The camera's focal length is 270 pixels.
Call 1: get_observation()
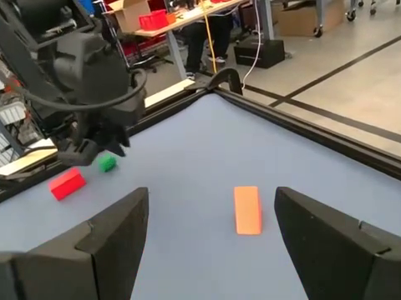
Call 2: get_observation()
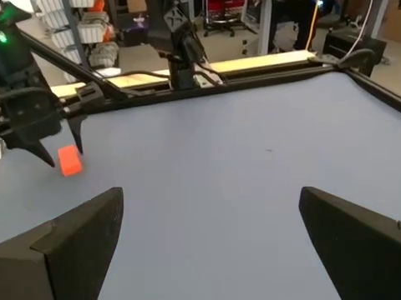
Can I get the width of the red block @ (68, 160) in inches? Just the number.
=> 1.2
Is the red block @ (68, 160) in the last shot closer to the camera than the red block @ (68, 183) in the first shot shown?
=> Yes.
